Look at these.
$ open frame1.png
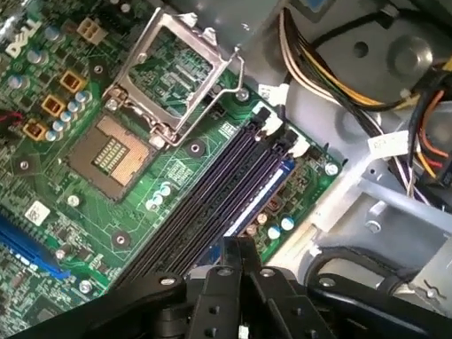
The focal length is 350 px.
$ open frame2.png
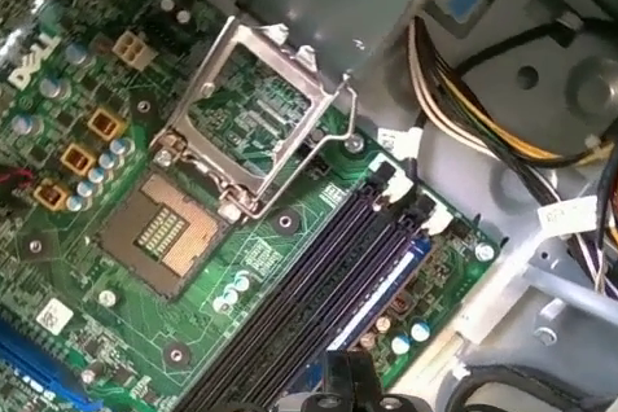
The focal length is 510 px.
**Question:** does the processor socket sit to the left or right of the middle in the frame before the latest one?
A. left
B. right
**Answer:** A

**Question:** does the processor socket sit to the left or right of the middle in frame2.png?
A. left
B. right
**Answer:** A

